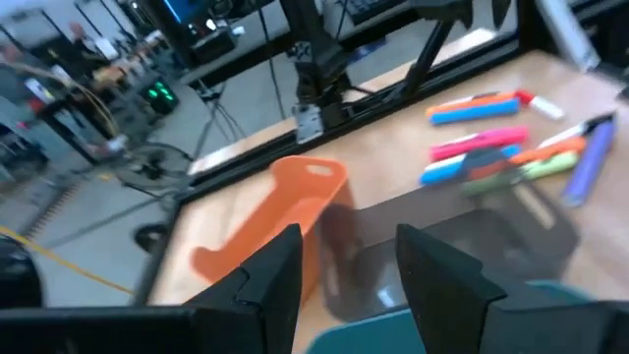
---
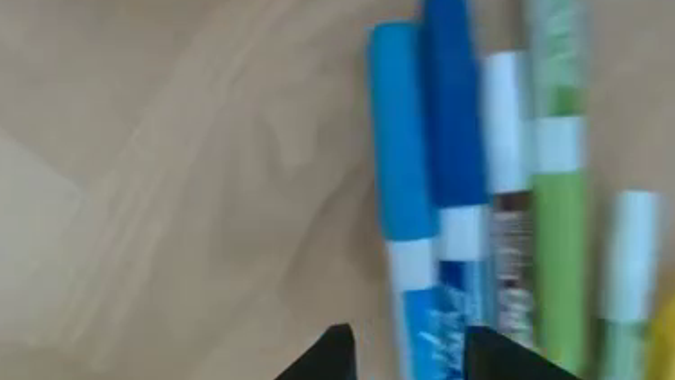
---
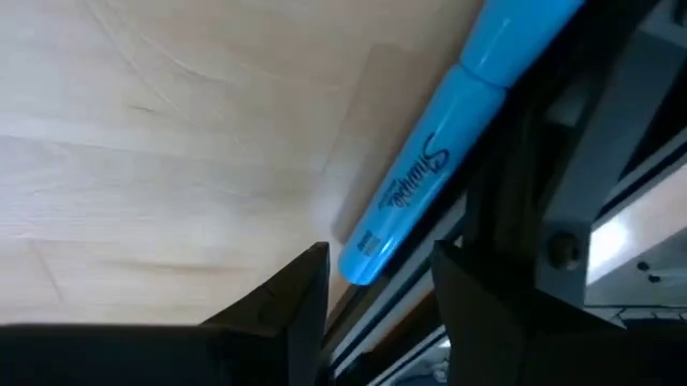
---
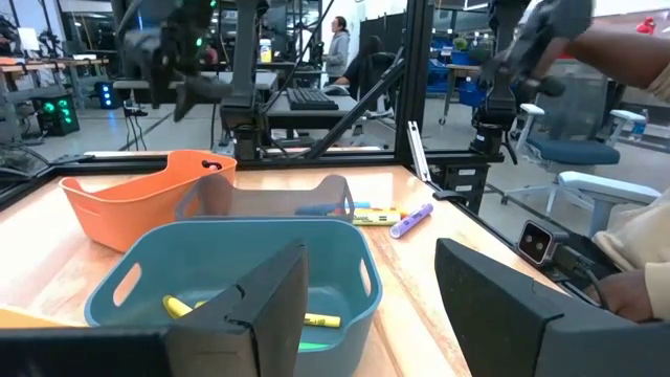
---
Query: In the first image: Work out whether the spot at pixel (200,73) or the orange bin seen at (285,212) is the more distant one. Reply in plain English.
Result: The spot at pixel (200,73), I'd say.
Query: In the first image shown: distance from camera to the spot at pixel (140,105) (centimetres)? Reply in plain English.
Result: Around 444.3 centimetres.
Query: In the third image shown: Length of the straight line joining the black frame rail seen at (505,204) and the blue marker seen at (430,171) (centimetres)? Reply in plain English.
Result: Estimated: 2.6 centimetres.
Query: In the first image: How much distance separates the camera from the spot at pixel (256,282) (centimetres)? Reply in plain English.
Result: The camera is 6.7 centimetres from the spot at pixel (256,282).
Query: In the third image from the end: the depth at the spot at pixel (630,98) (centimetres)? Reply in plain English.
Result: 14.2 centimetres, roughly.
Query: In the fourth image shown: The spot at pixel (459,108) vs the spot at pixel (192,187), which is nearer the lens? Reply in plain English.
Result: The spot at pixel (192,187) is nearer.
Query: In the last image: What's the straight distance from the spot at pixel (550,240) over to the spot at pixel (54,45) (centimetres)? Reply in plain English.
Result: Just about 561.1 centimetres.
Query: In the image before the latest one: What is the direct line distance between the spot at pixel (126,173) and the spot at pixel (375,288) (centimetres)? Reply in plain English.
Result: Around 13.4 centimetres, point to point.
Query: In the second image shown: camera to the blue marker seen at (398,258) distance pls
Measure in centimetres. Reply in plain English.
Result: That's 14.3 centimetres.
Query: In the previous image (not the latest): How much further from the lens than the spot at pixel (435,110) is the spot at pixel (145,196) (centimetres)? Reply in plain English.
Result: It's 2.1 centimetres farther away.
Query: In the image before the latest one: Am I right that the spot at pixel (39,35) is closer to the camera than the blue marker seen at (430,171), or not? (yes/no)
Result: Yes
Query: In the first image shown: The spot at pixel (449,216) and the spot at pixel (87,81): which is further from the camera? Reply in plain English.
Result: That would be the spot at pixel (87,81).
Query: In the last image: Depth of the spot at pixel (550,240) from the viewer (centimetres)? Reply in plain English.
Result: It's about 40.5 centimetres away.
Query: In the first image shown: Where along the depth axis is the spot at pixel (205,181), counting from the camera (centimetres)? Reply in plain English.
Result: The camera is 67.7 centimetres from the spot at pixel (205,181).
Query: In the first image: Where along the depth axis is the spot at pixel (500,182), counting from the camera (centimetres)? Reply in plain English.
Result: The camera is 31.7 centimetres from the spot at pixel (500,182).
